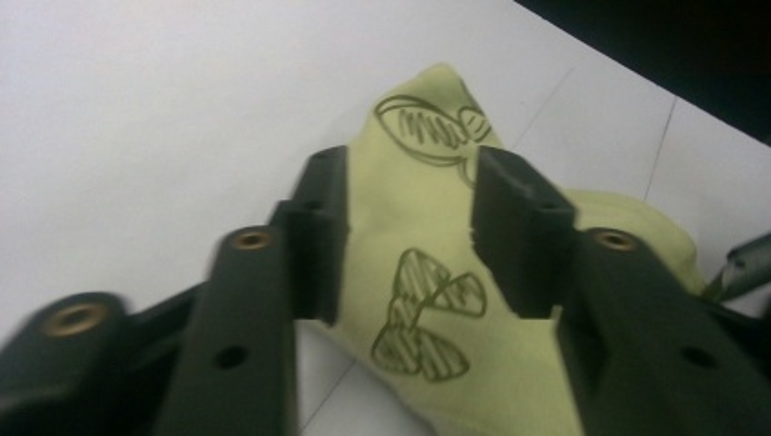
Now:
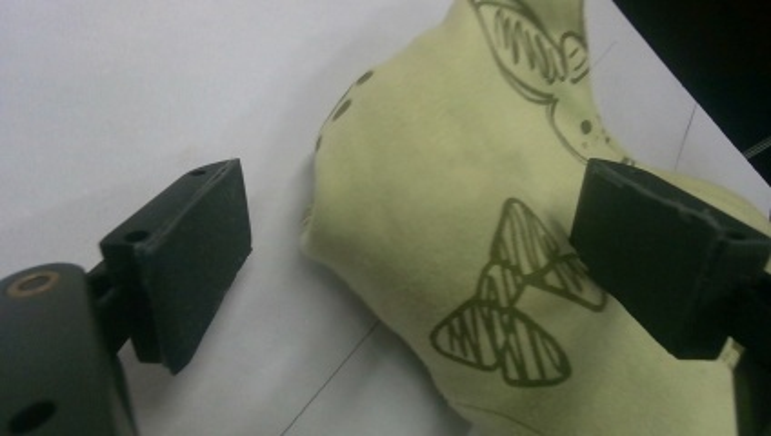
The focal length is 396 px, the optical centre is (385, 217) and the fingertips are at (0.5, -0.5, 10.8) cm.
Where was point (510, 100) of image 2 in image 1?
[417, 173]
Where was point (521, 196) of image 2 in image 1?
[420, 244]
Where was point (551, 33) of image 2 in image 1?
[448, 112]
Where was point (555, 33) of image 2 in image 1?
[451, 111]
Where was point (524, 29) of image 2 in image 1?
[425, 116]
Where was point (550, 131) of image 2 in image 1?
[461, 184]
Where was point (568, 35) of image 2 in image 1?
[463, 109]
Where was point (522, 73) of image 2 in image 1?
[429, 149]
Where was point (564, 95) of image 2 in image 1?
[471, 153]
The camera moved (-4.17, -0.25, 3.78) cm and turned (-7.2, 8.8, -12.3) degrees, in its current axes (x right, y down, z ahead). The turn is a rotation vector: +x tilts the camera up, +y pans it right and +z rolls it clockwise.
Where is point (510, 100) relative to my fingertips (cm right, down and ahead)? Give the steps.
Match in image 1: (417, 173)
Lens distortion: small
Without the rotation = (417, 173) rotated by (7.2, -8.8, 12.3) degrees = (371, 124)
Parallax in x = 371 − 510 = -139 px
Pixels from centre = 371 − 385 = -14 px
Depth = (focal length × move right − pixels from centre × move ahead) / parallax = (396 × (-4.17) − (-14) × 3.78) / (-139) = (-1651.32 − (-52.92)) / (-139) = -1598.4 / (-139) = 11.5 cm
Right of the camera = (x − centre x) × depth / focal length = (510 − 385) × 11.5 / 396 = 3.6 cm
Down from the camera = (y − centre y) × depth / focal length = (100 − 217) × 11.5 / 396 = -3.4 cm
From the fingertips = (right, down, depth) − fingertips = (3.6, -3.4, 11.5) − (0.5, -0.5, 10.8) = (3.1, -2.9, 0.7) cm
Is that point where the fingertips would close? no
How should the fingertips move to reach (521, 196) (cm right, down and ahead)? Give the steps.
Match in image 1: (420, 244)
Lens distortion: small
Without the rotation = (420, 244) rotated by (7.2, -8.8, 12.3) degrees = (358, 195)
Parallax in x = 358 − 521 = -163 px
Pixels from centre = 358 − 385 = -27 px
Depth = (focal length × move right − pixels from centre × move ahead) / parallax = (396 × (-4.17) − (-27) × 3.78) / (-163) = (-1651.32 − (-102.06)) / (-163) = -1549.26 / (-163) = 9.5 cm
Right of the camera = (x − centre x) × depth / focal length = (521 − 385) × 9.5 / 396 = 3.3 cm
Down from the camera = (y − centre y) × depth / focal length = (196 − 217) × 9.5 / 396 = -0.5 cm
From the fingertips = (right, down, depth) − fingertips = (3.3, -0.5, 9.5) − (0.5, -0.5, 10.8) = (2.8, 0.0, -1.3) cm
Is that point where the fingertips would close? maybe
